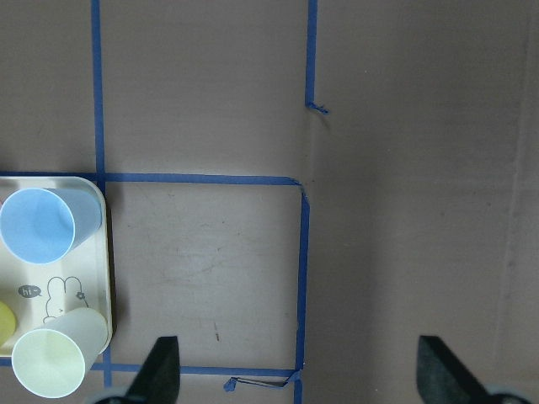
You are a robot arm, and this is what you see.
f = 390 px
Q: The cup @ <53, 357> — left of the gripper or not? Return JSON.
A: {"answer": true}
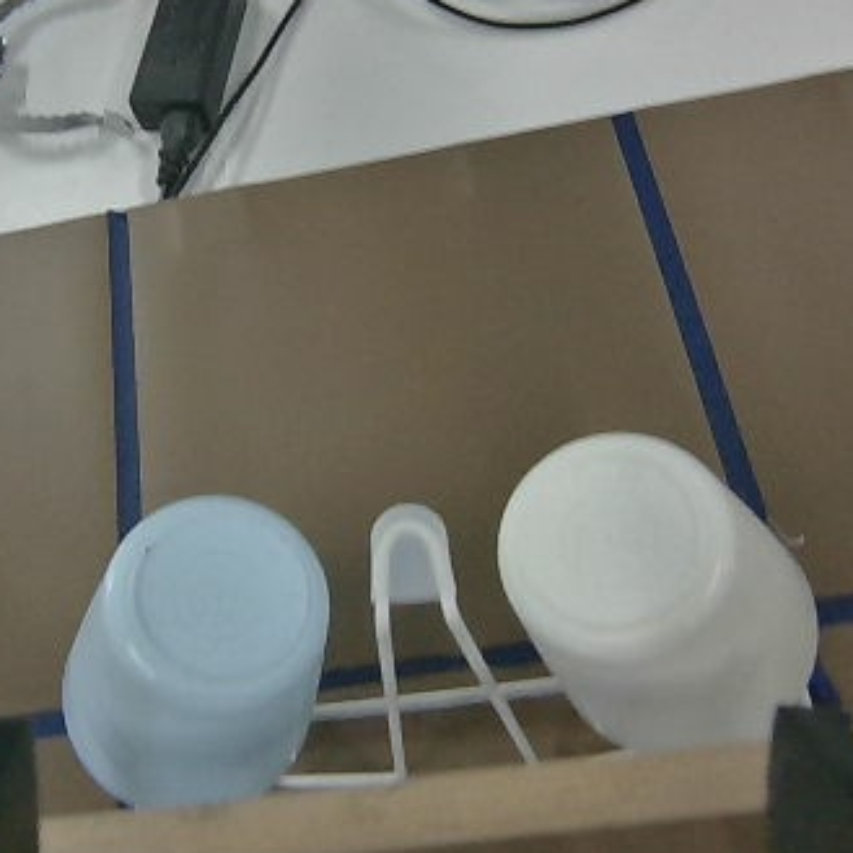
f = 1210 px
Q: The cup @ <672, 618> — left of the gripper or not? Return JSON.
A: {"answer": false}
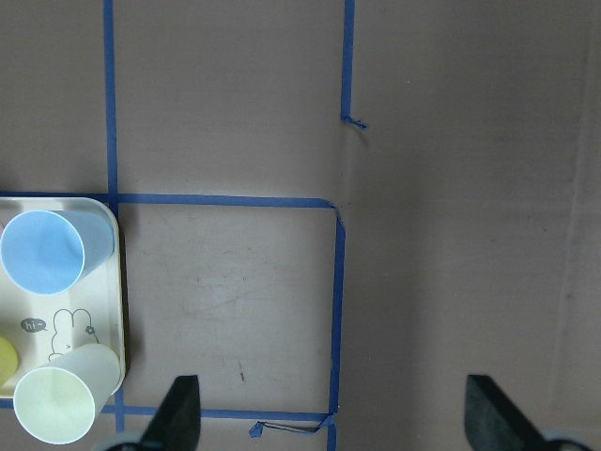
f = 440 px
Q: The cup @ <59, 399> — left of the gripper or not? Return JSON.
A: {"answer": true}
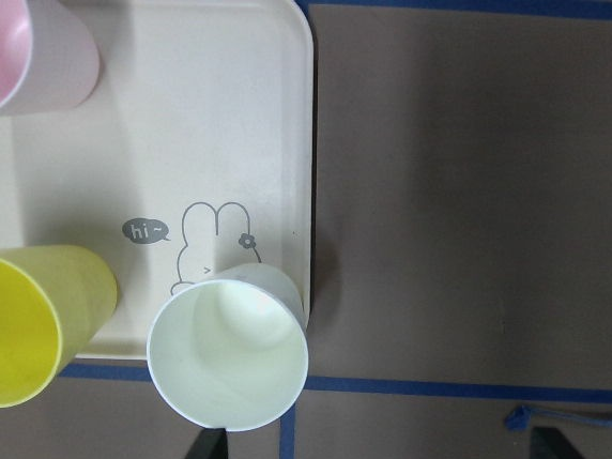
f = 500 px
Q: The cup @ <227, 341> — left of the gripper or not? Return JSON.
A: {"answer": true}
